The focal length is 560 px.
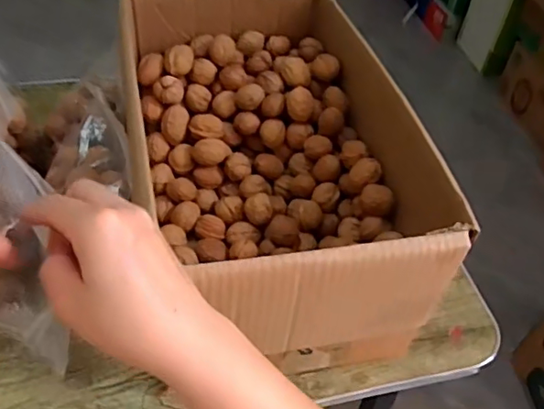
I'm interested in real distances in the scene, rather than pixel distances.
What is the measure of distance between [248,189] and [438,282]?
259 mm

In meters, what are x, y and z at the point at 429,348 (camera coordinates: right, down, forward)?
(0.159, 0.145, 0.558)

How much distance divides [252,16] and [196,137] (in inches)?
6.99

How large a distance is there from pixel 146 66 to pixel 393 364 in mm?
429

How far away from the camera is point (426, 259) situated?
41.5 cm

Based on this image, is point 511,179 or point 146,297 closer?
point 146,297

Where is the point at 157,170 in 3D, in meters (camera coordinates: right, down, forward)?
(-0.129, -0.038, 0.628)

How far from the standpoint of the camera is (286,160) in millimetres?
666

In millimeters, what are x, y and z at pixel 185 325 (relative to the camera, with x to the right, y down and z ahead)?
(-46, 64, 297)

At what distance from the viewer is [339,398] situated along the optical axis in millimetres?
518

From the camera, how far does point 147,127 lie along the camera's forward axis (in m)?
0.650

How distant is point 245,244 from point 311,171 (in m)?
0.120

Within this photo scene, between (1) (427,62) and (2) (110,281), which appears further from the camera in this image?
(1) (427,62)

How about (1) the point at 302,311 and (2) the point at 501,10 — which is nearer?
(1) the point at 302,311

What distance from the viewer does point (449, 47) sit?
2409 millimetres

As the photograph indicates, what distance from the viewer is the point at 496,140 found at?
1.839 metres

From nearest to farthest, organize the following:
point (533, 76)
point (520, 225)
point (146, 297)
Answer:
point (146, 297)
point (520, 225)
point (533, 76)

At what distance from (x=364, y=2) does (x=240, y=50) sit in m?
2.184

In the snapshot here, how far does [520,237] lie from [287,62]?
1218 millimetres

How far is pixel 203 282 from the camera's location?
1.224ft

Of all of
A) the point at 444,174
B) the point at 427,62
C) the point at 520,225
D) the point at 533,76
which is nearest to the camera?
the point at 444,174

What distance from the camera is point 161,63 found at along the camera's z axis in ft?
2.140

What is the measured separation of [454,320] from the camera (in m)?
0.587
